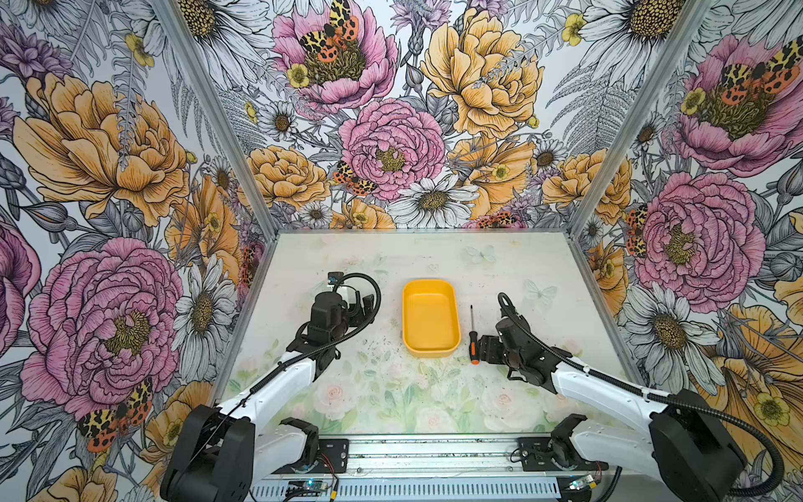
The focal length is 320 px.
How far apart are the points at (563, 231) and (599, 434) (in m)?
0.851
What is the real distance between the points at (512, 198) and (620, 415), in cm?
81.4
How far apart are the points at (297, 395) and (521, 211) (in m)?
0.984
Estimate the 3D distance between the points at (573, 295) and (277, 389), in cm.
93.0
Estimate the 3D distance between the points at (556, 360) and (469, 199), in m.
0.699
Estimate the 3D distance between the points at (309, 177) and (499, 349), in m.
0.821
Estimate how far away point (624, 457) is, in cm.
53.7
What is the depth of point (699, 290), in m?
0.743
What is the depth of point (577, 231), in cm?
126.1
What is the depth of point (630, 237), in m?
0.975
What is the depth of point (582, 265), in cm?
119.4
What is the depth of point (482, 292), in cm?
106.9
